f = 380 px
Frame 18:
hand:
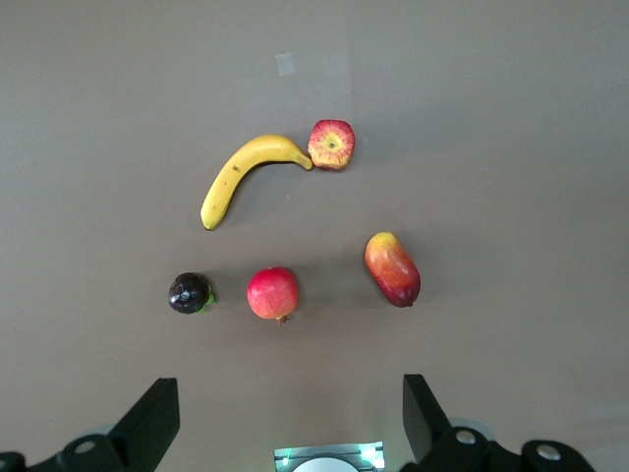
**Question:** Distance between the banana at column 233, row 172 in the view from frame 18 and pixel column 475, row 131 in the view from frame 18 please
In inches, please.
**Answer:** 14.2 in.

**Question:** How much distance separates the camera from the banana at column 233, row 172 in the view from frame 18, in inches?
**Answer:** 21.3 in.

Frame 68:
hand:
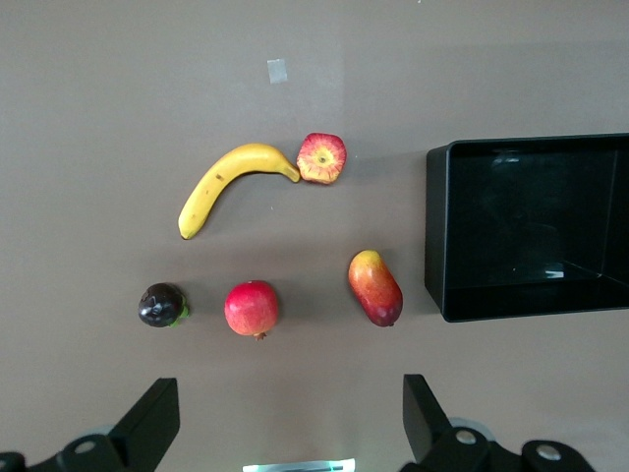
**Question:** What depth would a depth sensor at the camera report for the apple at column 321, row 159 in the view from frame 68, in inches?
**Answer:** 19.4 in.

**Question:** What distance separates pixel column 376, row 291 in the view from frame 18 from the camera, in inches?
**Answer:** 24.3 in.

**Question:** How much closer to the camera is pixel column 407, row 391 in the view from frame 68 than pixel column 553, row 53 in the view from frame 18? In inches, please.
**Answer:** 15.6 in.

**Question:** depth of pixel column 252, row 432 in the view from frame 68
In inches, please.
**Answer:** 25.3 in.

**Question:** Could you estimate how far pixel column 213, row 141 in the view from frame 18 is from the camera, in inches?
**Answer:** 22.4 in.

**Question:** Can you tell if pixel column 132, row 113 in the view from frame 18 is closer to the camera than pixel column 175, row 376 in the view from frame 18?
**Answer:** Yes.

